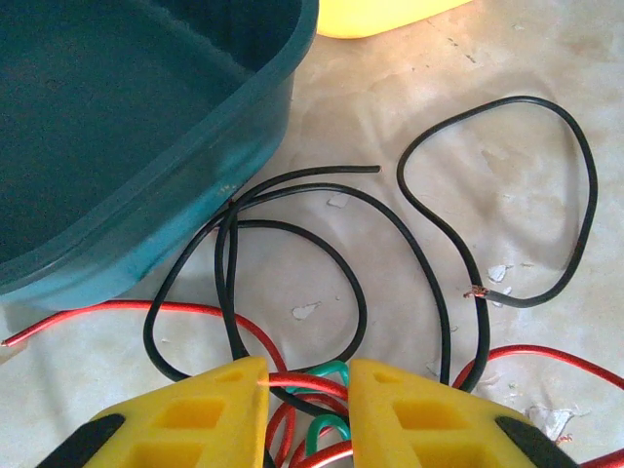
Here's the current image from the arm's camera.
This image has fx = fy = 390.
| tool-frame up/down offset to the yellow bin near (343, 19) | 8.6 cm up. |
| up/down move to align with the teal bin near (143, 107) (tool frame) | 4.8 cm up. |
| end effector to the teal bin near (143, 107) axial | 11.9 cm. |
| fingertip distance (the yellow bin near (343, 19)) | 17.2 cm. |
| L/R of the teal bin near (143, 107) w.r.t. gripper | Left. |
